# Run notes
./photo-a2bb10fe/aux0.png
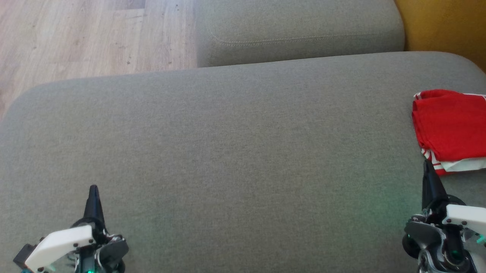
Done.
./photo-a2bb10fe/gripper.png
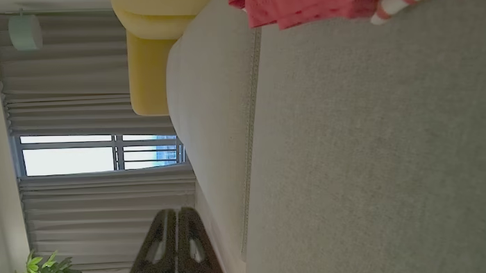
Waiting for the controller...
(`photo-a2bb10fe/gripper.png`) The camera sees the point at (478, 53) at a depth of 14.1 centimetres.
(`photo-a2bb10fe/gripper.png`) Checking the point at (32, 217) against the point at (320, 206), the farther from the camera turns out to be the point at (32, 217).
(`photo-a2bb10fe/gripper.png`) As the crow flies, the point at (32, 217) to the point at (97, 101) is 157.9 centimetres.
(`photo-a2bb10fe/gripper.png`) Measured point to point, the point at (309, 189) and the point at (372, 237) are 6.9 centimetres apart.
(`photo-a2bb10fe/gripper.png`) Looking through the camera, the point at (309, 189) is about 24.7 centimetres away.
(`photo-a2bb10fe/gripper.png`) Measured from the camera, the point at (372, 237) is 18.3 centimetres away.
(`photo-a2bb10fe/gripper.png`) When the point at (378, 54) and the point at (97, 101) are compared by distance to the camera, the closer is the point at (378, 54).
